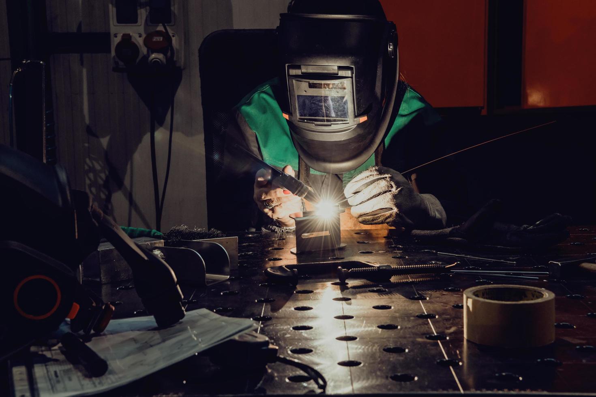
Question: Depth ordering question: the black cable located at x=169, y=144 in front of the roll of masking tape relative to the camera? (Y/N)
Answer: N

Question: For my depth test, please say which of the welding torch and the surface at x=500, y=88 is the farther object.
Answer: surface at x=500, y=88

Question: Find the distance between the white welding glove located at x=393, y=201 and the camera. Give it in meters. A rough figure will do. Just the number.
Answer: 2.0

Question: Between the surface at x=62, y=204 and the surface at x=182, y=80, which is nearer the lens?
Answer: surface at x=62, y=204

